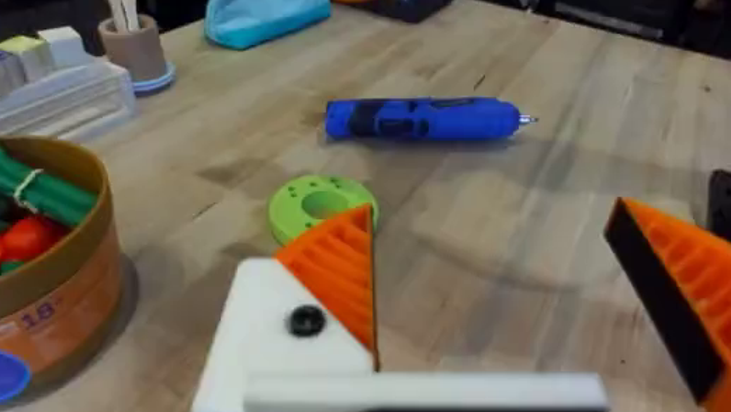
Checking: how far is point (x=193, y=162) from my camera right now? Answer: roughly 48.2 centimetres
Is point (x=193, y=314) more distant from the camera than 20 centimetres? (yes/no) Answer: yes
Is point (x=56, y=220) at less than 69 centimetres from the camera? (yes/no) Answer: yes
